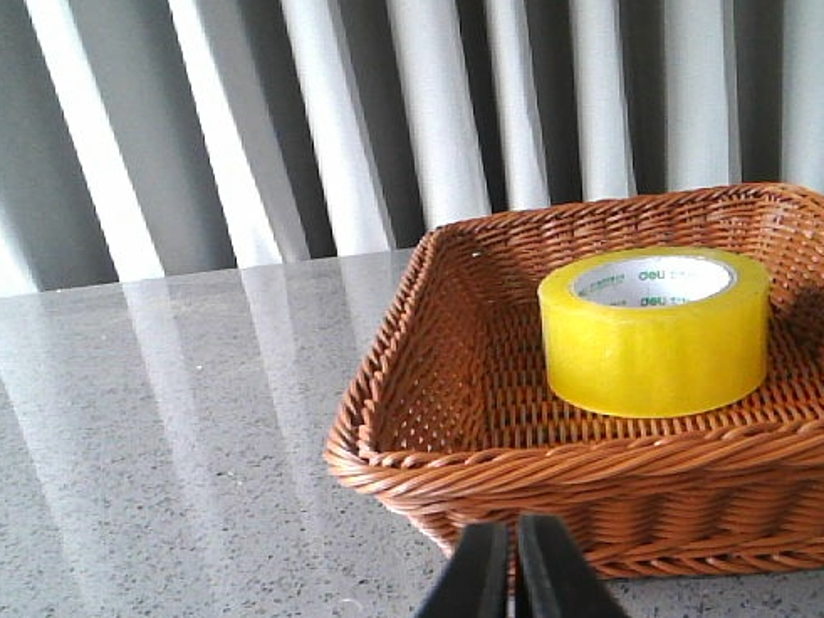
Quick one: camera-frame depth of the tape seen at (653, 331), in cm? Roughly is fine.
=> 37 centimetres
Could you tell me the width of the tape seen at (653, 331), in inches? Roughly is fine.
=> 4 inches
